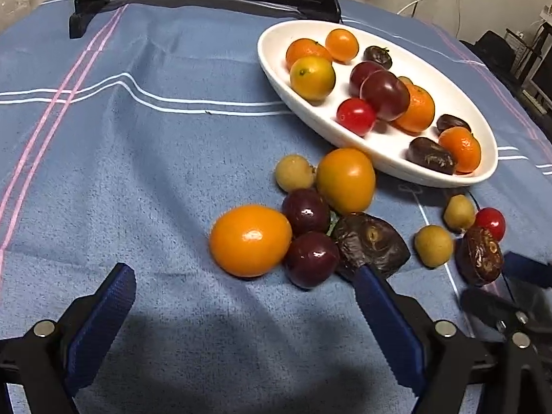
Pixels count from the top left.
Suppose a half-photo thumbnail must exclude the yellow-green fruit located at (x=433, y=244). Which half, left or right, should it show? Left.
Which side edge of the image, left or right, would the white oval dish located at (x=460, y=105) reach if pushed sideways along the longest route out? Left.
